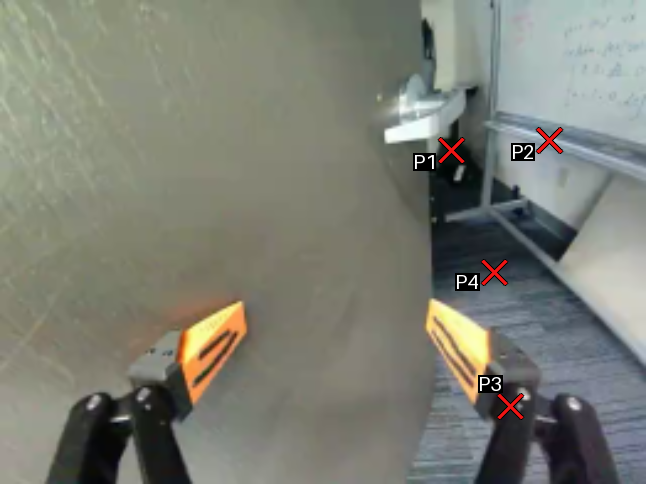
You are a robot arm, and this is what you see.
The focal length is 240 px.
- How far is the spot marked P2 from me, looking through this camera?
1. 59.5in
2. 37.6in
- 2
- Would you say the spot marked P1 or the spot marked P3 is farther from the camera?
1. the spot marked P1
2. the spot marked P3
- 1
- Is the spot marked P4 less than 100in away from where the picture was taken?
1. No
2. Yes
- 2
